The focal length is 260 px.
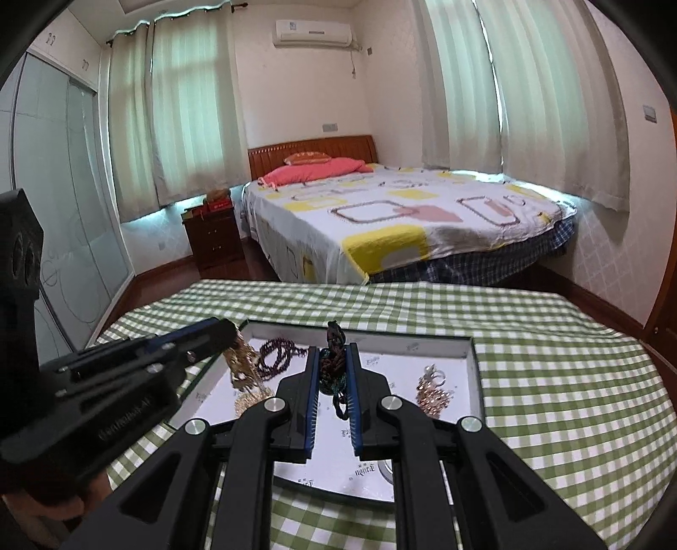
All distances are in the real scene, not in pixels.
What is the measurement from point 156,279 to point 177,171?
1.05 m

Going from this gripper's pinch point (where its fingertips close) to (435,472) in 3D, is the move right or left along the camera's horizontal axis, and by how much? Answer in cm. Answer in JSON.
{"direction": "right", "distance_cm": 2.5}

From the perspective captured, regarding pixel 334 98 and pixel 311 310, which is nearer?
pixel 311 310

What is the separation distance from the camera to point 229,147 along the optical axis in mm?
1989

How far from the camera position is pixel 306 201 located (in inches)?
40.01

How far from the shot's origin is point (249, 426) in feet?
0.22

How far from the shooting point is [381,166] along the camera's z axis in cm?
242.1

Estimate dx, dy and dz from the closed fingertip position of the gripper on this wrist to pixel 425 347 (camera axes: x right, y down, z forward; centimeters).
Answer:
(12.1, 3.7, 18.7)

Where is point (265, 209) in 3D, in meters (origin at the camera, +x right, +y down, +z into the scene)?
(-0.355, -0.439, 1.322)

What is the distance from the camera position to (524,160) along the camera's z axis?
1082 mm

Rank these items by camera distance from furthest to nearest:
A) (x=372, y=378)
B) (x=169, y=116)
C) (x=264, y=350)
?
1. (x=169, y=116)
2. (x=264, y=350)
3. (x=372, y=378)

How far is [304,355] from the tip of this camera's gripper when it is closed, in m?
0.24

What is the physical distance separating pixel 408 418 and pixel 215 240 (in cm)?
225.7

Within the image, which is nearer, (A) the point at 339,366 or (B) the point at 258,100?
(A) the point at 339,366

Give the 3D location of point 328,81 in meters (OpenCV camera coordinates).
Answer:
(-0.025, -2.252, 2.126)

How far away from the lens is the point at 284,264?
3.537ft

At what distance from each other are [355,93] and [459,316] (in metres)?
2.92

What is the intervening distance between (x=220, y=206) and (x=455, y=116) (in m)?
1.99

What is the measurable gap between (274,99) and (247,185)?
983 mm

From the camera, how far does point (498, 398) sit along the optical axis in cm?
23.9

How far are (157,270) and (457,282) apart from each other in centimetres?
261.9

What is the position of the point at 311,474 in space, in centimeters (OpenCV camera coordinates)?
(-1.9, 17.6, 20.3)

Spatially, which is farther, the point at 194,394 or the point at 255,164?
the point at 255,164

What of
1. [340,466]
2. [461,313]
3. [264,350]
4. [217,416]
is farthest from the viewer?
[461,313]

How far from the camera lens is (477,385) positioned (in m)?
0.23

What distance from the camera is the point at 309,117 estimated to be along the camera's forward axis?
2.25 meters

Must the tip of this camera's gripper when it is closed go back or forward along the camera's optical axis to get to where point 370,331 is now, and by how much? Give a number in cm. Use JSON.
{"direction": "forward", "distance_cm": 20.9}
